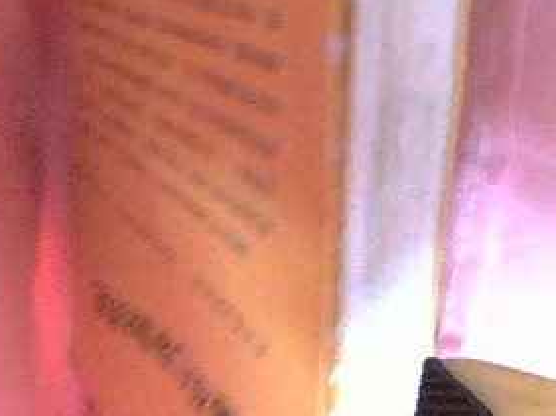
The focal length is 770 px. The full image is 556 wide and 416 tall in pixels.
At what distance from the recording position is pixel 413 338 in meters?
0.126

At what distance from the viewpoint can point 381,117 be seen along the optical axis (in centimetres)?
11.1

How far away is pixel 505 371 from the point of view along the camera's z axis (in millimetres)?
93

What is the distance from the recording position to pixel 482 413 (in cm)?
8.3

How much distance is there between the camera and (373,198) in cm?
11.4

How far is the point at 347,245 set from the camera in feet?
0.378

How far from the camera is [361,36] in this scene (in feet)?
0.345
